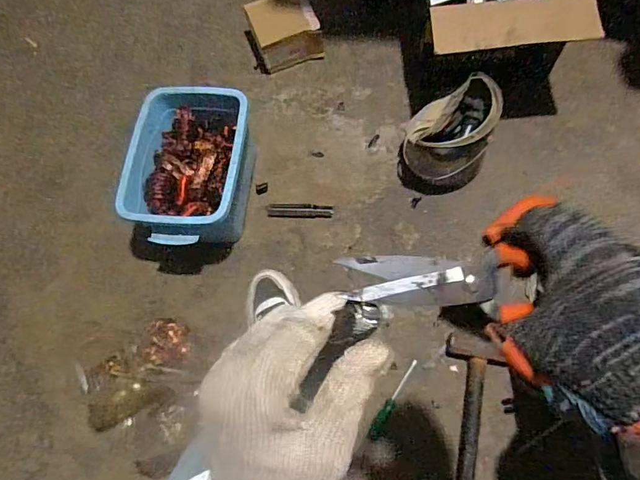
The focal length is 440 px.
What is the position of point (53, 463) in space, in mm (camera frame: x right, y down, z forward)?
(-452, 380, 776)

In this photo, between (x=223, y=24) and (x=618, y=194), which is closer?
(x=618, y=194)

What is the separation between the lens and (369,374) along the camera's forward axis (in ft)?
0.69

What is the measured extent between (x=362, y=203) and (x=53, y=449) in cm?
69.4

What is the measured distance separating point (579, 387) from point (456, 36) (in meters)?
0.63

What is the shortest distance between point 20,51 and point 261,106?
24.73 inches

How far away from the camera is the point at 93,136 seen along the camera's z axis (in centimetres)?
100.0

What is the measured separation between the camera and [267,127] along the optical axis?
93.7 centimetres

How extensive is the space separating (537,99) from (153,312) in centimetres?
85.1

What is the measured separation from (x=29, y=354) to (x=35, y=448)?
0.535 feet

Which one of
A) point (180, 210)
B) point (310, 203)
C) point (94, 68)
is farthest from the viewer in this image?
point (94, 68)

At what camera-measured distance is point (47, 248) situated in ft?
2.97

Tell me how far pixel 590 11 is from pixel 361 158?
0.45m

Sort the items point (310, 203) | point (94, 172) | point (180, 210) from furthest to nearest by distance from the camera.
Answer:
point (94, 172) → point (310, 203) → point (180, 210)

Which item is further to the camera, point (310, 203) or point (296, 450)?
point (310, 203)

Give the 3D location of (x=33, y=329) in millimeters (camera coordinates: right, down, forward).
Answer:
(-525, 166, 842)

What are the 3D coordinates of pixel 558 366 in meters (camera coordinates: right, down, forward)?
(0.134, 0.071, 0.242)

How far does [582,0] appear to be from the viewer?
67.6 centimetres

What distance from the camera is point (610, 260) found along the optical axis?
22.9 cm

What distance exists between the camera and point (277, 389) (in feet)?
0.67

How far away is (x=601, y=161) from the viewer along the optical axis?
32.53 inches

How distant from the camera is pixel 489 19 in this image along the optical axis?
706 millimetres

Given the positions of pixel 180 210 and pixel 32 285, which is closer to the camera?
pixel 180 210
